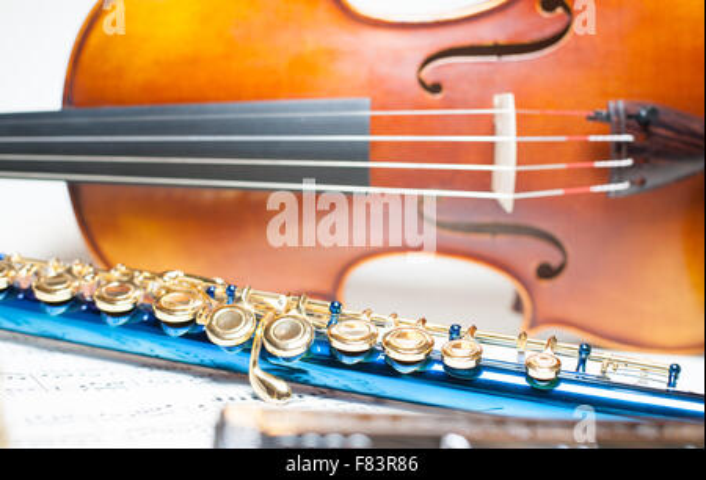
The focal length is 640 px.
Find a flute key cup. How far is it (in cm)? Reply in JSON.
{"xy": [462, 352], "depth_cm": 18.3}
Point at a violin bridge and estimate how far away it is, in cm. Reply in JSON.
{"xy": [505, 149], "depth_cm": 22.8}
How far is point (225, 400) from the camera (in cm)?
20.2
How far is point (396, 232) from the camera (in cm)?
24.6
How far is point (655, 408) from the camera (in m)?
0.175
